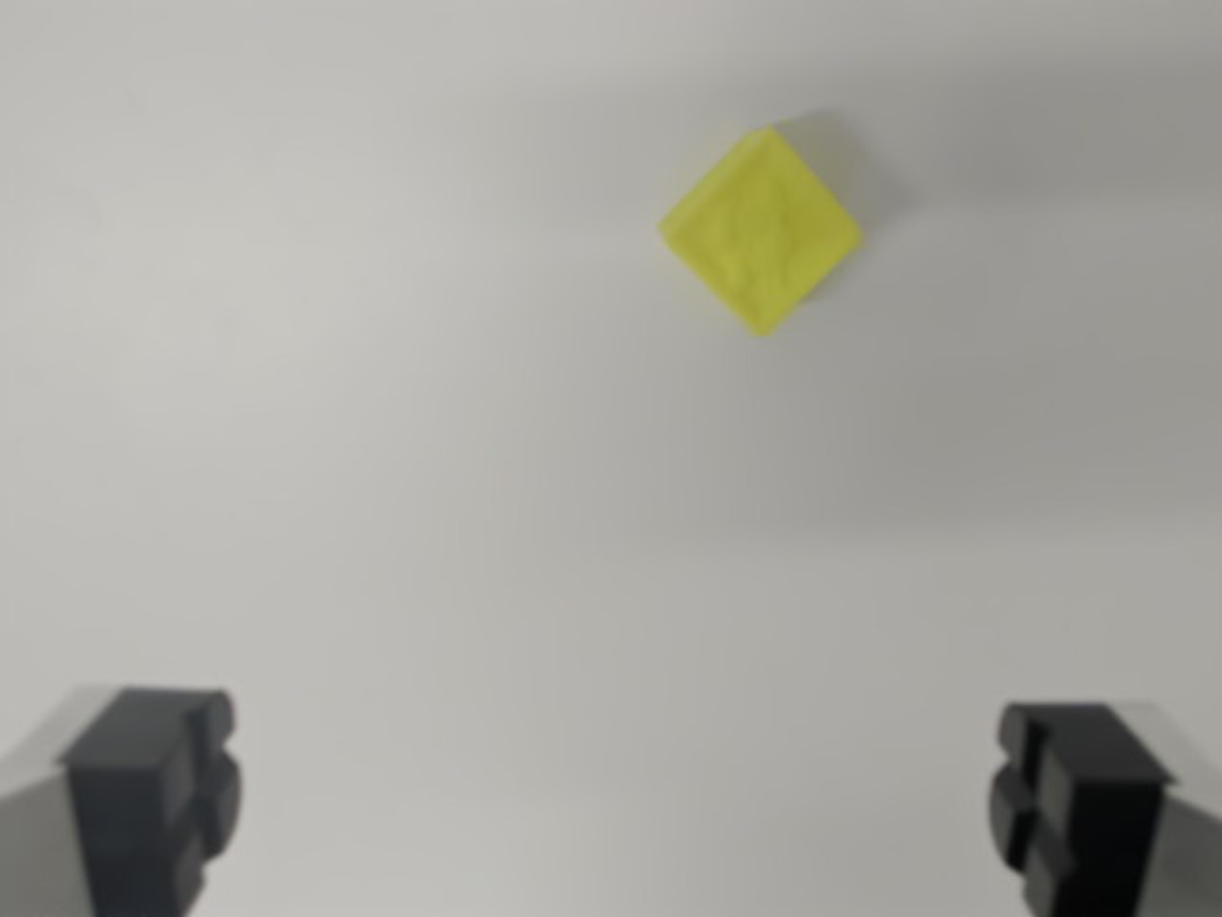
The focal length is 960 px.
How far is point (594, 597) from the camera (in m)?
0.451
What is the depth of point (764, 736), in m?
0.475
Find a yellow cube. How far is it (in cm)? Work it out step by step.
Position in the image: (760, 230)
Opposite edges: (707, 284), (815, 176)
Apparent size = sqrt((815 - 707)**2 + (284 - 176)**2) = 153 px
Actual size ~ 5.4 cm
Depth = focal length * actual size / apparent size = 960 * 5.4 / 153 = 33.9 cm
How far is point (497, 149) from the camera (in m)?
0.392
